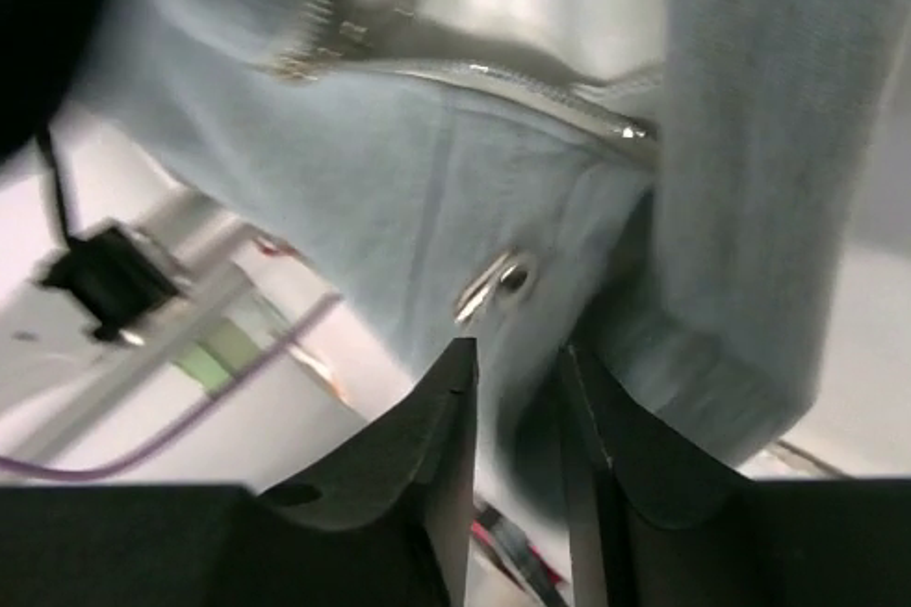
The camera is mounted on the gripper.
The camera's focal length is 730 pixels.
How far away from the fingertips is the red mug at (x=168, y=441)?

not in the image

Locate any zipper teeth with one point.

(x=481, y=82)

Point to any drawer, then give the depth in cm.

drawer not found

